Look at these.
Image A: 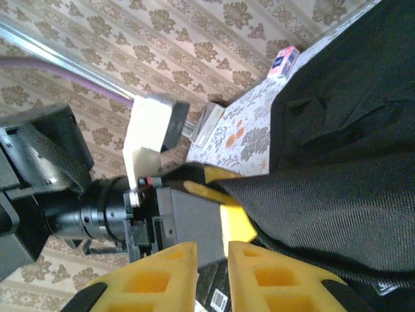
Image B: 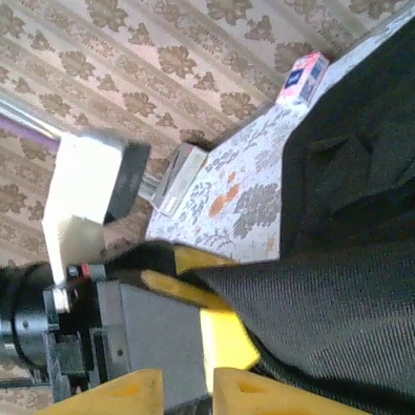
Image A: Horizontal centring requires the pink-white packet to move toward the left.
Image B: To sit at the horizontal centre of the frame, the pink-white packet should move left.
